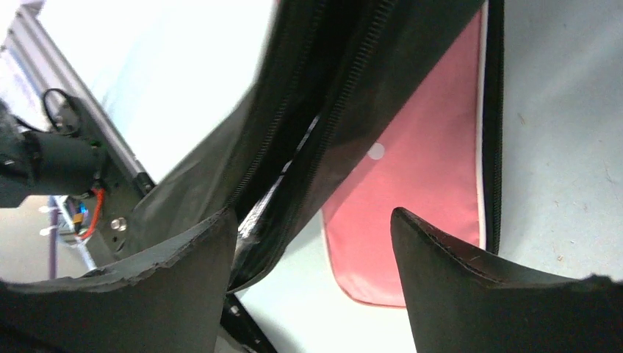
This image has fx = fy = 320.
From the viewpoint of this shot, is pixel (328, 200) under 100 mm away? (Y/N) N
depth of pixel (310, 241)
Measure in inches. 9.7 in
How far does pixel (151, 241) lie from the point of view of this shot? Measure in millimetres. 306 mm
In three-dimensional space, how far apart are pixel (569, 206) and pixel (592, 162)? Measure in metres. 0.027 m
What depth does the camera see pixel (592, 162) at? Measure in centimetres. 17.6 cm
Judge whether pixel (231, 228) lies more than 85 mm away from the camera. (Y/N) Y
